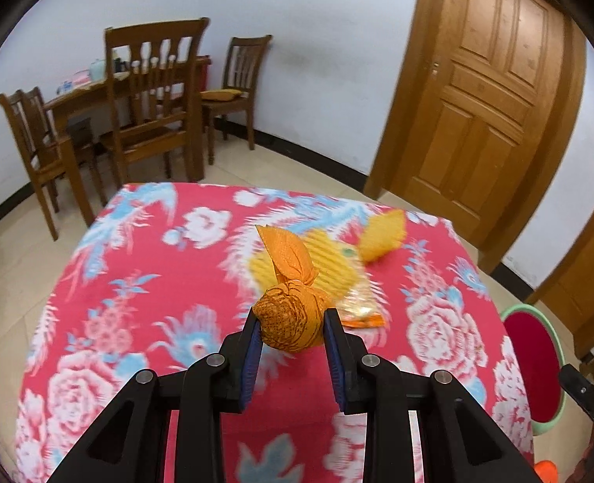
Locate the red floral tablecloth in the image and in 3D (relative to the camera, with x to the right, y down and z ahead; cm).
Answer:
(145, 316), at (-13.9, 6.7, 18.3)

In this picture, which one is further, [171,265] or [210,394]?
[171,265]

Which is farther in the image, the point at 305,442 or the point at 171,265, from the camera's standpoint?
the point at 171,265

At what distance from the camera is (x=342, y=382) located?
7.1 centimetres

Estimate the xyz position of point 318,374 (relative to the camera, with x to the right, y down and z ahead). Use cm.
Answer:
(1.8, 10.7, 17.4)

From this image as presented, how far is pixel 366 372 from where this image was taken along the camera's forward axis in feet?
0.233

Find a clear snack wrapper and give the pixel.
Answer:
[360,310]

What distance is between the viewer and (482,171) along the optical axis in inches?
43.28

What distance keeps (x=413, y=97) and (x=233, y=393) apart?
1494 mm

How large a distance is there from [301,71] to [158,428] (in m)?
1.735

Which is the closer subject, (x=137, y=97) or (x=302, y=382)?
(x=302, y=382)

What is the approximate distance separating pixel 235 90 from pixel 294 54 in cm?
51.3

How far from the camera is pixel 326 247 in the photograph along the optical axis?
0.752ft

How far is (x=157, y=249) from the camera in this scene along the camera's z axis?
24.1cm

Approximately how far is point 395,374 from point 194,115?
1.356m

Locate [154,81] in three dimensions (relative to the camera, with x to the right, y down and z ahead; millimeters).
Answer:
(-543, -623, 653)

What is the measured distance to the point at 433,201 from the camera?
1.407m

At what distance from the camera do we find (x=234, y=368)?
7.4 cm

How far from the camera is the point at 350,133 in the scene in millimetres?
1376

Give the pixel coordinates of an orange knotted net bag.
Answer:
(291,316)

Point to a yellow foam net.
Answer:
(332, 273)
